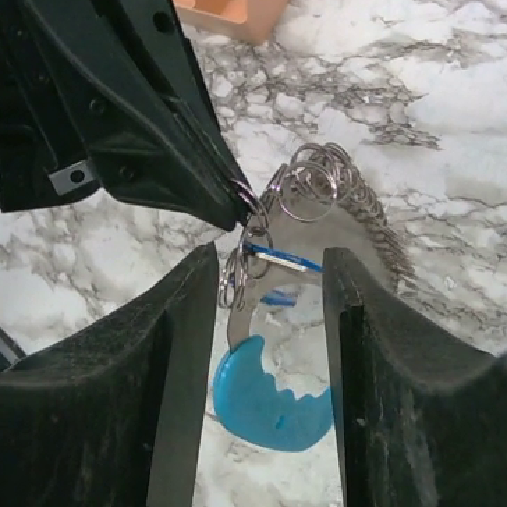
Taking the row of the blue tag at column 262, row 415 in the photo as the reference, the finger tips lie above it.
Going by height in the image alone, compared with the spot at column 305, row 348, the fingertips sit higher.
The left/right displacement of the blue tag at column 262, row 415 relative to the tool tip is 0.7 centimetres left.
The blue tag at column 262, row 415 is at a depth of 22.5 centimetres.
